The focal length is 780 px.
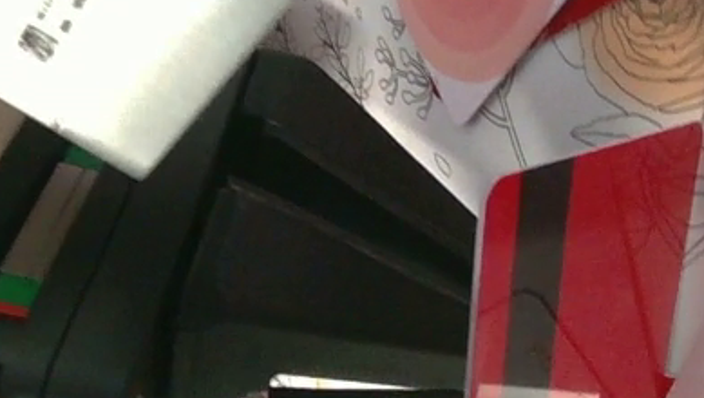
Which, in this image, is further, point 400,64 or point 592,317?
point 400,64

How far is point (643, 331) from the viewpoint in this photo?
0.12m

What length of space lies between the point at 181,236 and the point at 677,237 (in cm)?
7.5

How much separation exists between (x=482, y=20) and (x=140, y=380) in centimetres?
10.2

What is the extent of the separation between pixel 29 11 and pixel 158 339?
0.142 ft

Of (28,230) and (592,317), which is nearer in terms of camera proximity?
(28,230)

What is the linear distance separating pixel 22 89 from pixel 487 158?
4.35 inches

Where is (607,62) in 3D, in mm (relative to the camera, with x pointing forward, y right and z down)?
(132, 41, -22)

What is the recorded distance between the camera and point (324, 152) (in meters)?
0.12

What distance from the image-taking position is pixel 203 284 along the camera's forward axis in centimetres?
9.3

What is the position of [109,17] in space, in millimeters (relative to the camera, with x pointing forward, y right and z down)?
(64, -20, -15)

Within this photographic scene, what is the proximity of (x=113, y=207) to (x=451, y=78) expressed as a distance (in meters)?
0.09

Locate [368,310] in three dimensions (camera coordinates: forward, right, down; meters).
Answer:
(0.104, 0.002, 0.015)

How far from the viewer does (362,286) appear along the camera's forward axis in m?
0.11

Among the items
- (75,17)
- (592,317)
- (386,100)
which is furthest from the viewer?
(386,100)

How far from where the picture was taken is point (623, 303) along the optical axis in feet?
0.39

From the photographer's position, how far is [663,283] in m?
0.12

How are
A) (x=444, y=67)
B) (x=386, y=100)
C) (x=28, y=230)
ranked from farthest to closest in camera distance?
(x=386, y=100)
(x=444, y=67)
(x=28, y=230)

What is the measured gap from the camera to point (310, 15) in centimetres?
22.2

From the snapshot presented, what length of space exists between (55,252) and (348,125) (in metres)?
0.05

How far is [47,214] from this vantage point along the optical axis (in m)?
0.09

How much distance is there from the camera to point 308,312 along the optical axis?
9.9 cm

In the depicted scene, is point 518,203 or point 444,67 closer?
point 518,203
